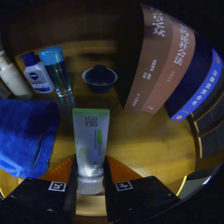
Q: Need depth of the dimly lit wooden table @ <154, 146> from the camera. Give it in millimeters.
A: 174 millimeters
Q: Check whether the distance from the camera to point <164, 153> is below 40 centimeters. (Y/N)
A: Y
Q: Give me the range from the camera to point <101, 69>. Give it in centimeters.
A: 20 centimeters
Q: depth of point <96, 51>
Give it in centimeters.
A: 23 centimeters
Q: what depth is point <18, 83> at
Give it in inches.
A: 6 inches
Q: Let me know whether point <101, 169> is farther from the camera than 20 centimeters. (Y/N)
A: N
